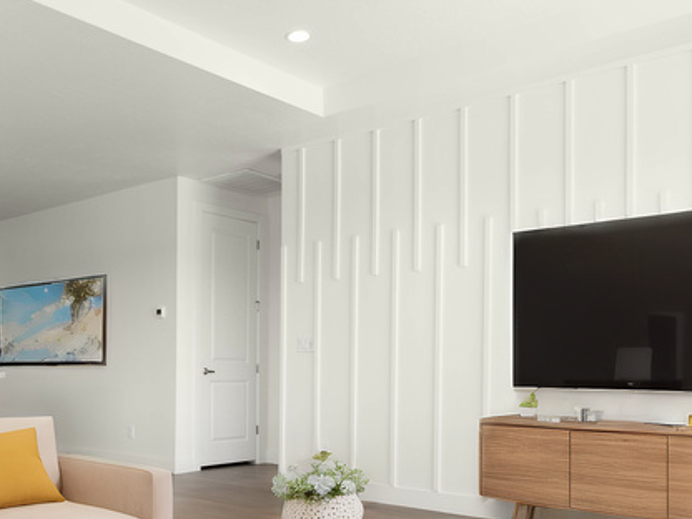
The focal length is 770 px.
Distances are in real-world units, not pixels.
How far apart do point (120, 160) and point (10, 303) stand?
2952 mm

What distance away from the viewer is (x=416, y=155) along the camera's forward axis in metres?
5.32

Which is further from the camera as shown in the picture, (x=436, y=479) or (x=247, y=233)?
(x=247, y=233)

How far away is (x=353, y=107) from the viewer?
5260 millimetres

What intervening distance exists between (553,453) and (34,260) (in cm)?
595

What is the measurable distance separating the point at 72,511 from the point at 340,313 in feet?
10.1

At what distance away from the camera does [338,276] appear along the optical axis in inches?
221

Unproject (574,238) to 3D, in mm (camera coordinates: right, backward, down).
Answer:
(1242, -4682, -83)

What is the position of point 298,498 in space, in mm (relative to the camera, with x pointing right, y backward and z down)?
(-140, -2137, 687)

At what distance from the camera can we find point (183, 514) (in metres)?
4.55

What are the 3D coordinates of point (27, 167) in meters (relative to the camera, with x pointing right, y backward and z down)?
(-2.73, -6.33, -0.79)

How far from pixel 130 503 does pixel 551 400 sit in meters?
2.80

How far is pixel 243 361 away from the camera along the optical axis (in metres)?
7.33

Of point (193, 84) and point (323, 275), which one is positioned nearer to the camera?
point (193, 84)

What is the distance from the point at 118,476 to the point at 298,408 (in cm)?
281

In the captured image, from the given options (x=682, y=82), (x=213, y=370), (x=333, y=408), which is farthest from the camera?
(x=213, y=370)

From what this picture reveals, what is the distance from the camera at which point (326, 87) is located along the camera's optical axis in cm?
541

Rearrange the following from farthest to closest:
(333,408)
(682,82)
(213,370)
(213,370) > (333,408) > (682,82)

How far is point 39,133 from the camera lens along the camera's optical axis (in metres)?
5.46

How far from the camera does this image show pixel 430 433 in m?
5.05

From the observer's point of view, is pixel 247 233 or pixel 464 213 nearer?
pixel 464 213

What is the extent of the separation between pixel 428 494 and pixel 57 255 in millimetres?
4814

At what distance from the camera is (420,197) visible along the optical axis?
5.28 metres
